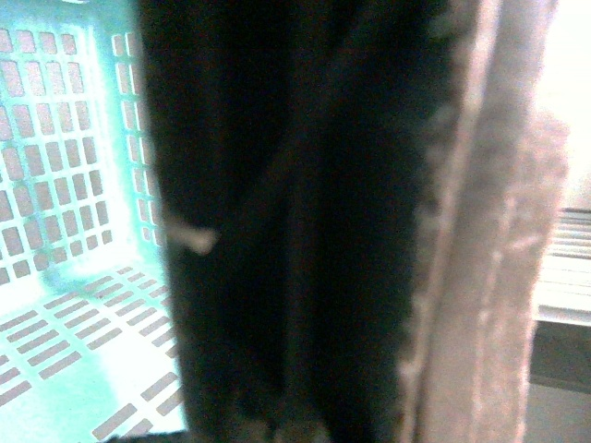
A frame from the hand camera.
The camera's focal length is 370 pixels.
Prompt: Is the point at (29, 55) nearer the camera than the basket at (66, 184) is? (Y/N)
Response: Y

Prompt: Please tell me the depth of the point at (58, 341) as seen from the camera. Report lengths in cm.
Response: 23.8 centimeters

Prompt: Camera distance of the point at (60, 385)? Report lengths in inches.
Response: 8.1 inches

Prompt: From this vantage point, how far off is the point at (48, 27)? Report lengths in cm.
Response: 24.5 centimeters

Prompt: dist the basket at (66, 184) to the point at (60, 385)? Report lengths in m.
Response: 0.146 meters

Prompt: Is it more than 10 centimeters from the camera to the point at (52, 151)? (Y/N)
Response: Y

